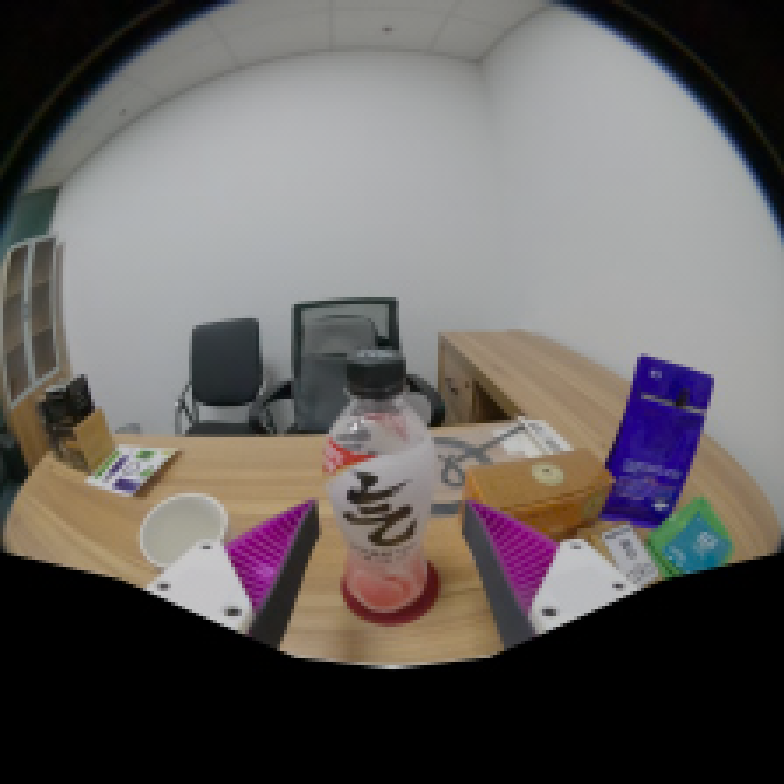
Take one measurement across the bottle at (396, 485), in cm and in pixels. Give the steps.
Physical span ~ 5.4 cm
Opposite edges: (331, 487), (432, 485)
Span in pixels = sqrt((432 - 331)**2 + (487 - 485)**2) = 101 px
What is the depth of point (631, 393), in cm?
25.6
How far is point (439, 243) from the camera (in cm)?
140.2
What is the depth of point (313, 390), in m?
1.020
